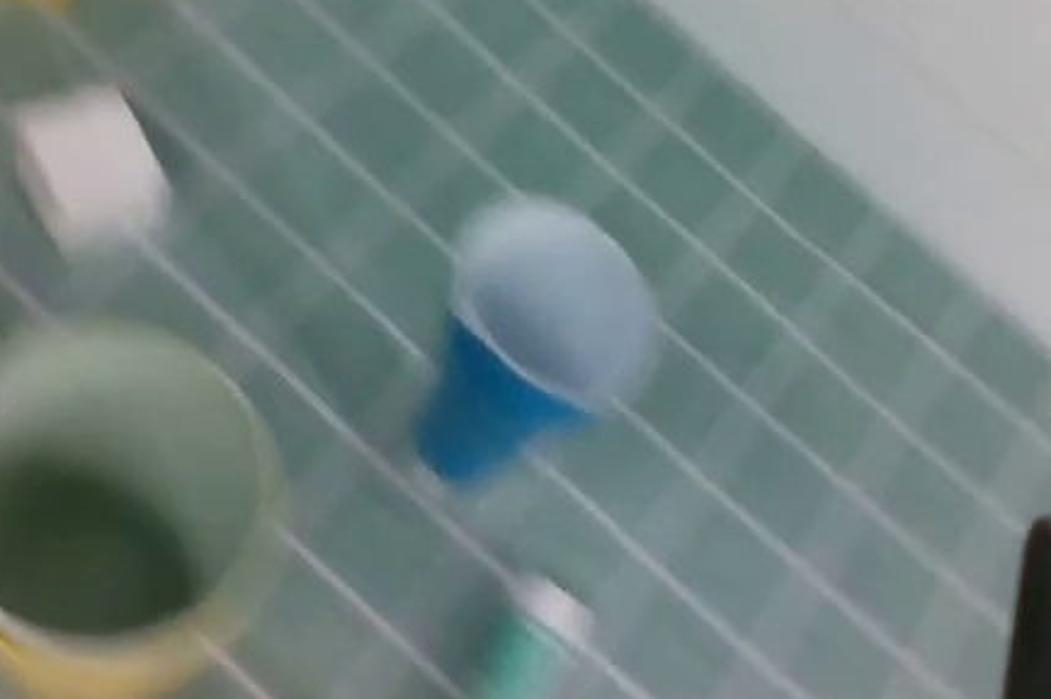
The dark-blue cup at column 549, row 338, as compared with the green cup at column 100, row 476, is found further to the right in the image.
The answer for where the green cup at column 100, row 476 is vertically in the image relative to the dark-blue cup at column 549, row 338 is down.
